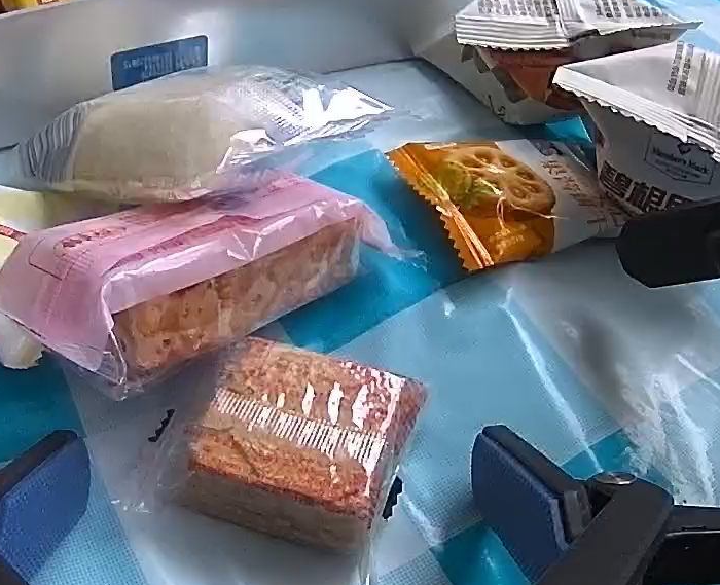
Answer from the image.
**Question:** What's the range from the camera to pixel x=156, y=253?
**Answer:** Approx. 14.1 cm

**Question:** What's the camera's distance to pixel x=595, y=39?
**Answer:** Approx. 22.1 cm

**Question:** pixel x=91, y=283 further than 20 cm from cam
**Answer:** No

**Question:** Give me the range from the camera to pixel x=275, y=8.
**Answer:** Approx. 23.4 cm

